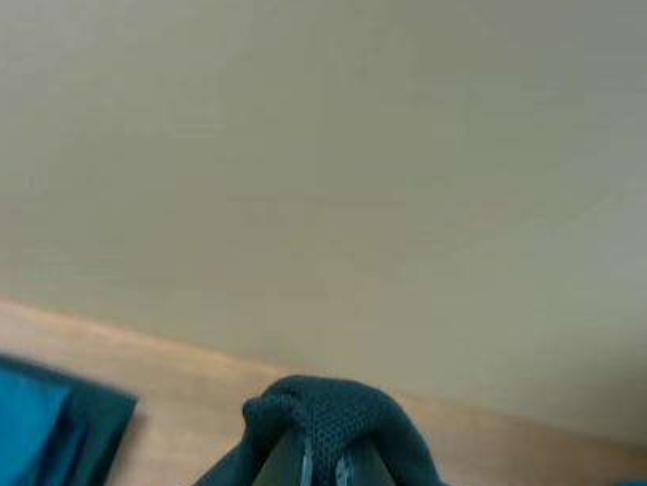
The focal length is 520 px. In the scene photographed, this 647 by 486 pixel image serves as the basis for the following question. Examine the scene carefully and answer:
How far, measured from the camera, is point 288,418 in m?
0.089

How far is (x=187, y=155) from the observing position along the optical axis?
55.6 cm

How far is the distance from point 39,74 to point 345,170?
314 millimetres

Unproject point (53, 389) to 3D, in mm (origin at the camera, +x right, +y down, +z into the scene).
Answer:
(-267, 145, 510)

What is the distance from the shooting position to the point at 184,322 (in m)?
0.719

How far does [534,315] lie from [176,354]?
1.672 feet

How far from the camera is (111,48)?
48.5 cm

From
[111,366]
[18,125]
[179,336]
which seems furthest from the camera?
[179,336]

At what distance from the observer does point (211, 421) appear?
67.0 cm

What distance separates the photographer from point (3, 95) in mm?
512

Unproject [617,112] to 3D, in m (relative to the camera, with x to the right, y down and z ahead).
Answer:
(0.301, -0.133, 0.527)

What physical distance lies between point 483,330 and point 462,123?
0.334m

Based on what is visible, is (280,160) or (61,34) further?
(280,160)

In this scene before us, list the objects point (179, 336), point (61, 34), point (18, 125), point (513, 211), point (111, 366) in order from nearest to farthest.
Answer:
1. point (61, 34)
2. point (18, 125)
3. point (513, 211)
4. point (111, 366)
5. point (179, 336)

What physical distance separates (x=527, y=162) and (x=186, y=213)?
15.26 inches

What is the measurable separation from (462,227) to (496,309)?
161 mm

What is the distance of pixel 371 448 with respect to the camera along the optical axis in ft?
0.258

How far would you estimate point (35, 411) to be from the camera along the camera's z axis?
0.483 metres

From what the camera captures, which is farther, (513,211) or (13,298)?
(13,298)

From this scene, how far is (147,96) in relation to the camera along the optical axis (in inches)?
20.24

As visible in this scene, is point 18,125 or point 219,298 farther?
point 219,298

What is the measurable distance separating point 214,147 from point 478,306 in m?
0.408

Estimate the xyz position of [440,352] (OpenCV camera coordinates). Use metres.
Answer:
(0.175, 0.164, 0.770)
